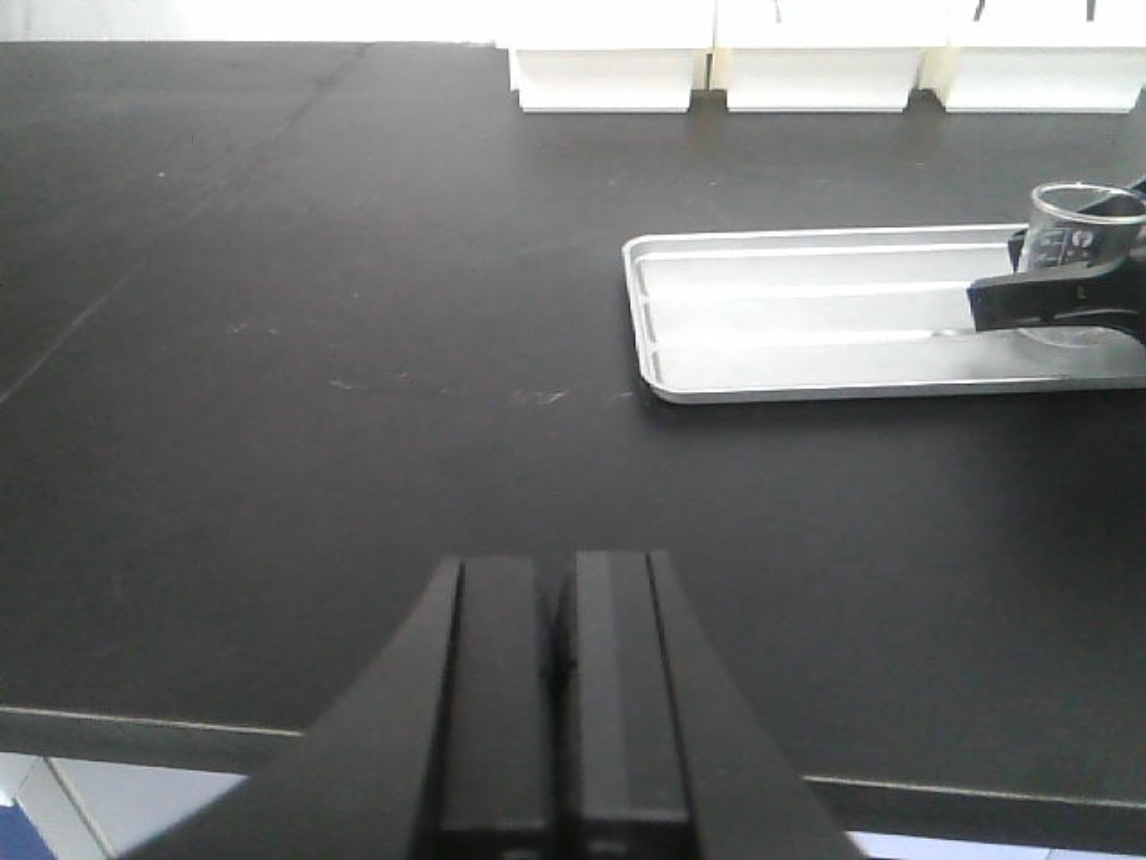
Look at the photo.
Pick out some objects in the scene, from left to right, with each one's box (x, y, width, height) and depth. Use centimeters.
1. white plastic bin: [500, 0, 214, 113]; 64.1 cm
2. silver metal tray: [623, 224, 523, 179]; 42.2 cm
3. white plastic bin: [713, 0, 234, 111]; 62.9 cm
4. white plastic bin: [920, 0, 226, 113]; 61.0 cm

